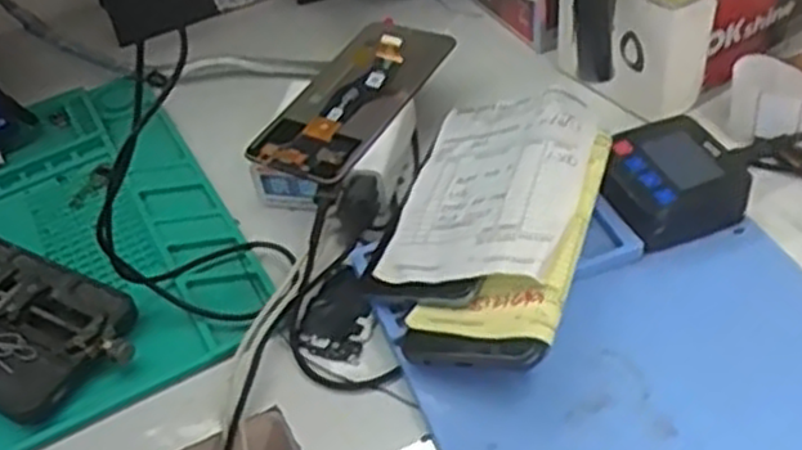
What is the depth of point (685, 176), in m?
0.508
